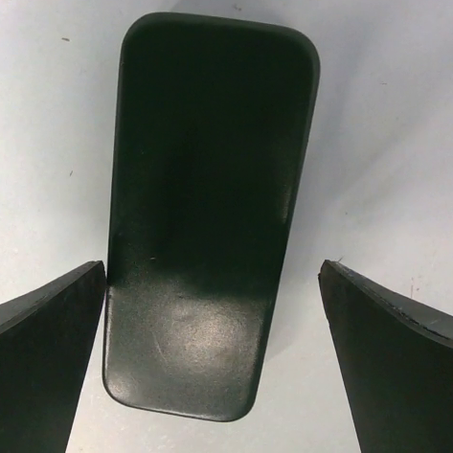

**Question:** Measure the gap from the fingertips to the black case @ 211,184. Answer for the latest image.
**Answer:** ~3.3 centimeters

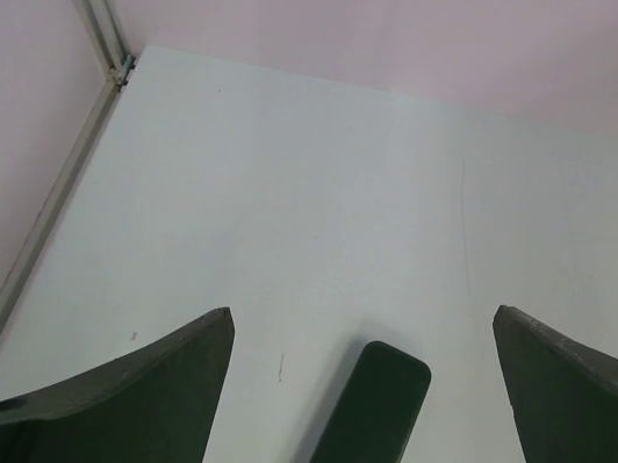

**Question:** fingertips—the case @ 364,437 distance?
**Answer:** ~27.7 centimeters

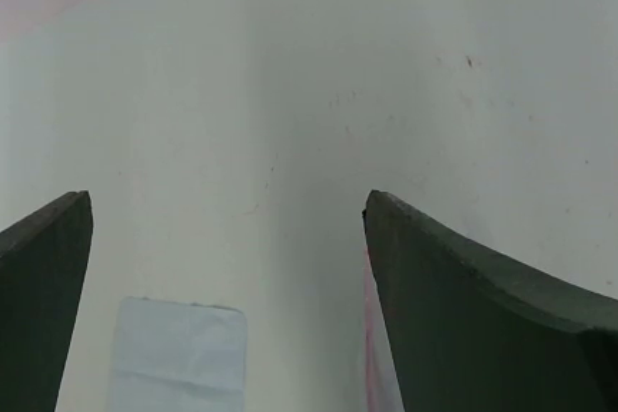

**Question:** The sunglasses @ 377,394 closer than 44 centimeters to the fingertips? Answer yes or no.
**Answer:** Yes

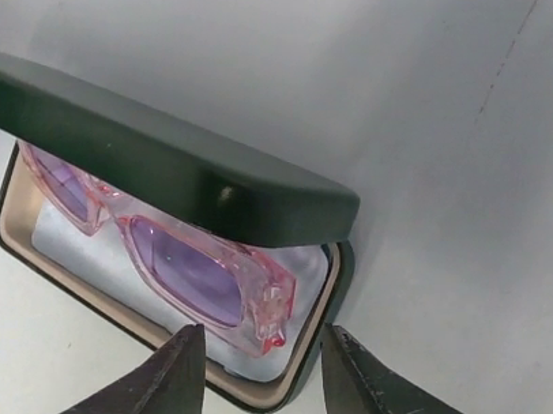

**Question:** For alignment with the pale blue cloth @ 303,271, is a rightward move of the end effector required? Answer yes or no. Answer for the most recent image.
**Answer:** Yes

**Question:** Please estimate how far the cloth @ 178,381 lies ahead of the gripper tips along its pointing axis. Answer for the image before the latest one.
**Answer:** ~5.8 centimeters

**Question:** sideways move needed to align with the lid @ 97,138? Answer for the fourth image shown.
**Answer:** 3.7 centimeters to the left

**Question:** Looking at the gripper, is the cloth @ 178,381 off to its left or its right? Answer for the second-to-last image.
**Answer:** Left

